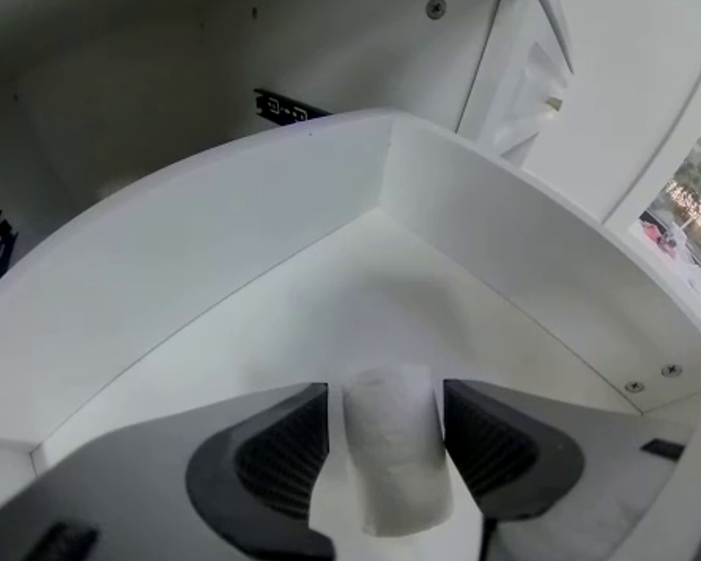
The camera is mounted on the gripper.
The point at (508,401) or the point at (433,449): which one is nearer the camera? Return JSON. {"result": "point at (508,401)"}
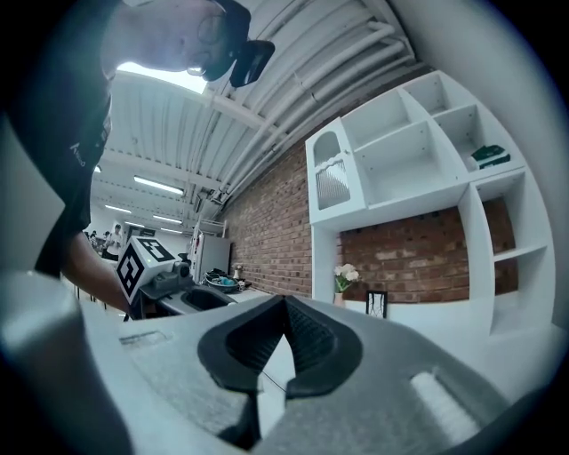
The point at (215,215) or the point at (356,166): which one is nearer the camera? Return JSON. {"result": "point at (356,166)"}
